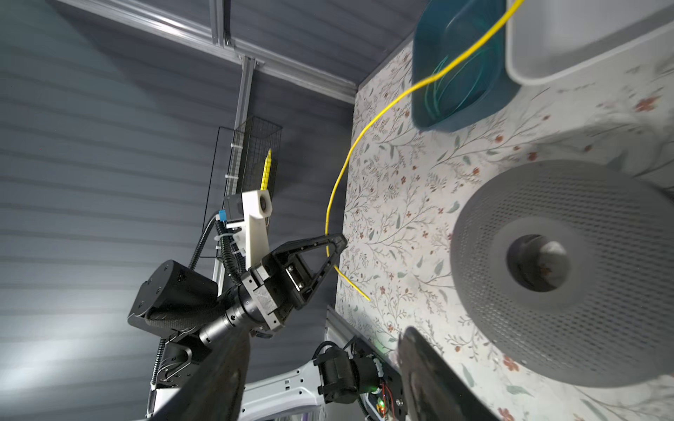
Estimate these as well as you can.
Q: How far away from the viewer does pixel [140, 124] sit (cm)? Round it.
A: 65 cm
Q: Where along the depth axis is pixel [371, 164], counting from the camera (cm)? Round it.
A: 69 cm
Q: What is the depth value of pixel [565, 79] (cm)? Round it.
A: 29 cm
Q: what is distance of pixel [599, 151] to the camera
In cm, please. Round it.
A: 26 cm
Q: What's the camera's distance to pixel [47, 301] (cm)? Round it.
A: 56 cm
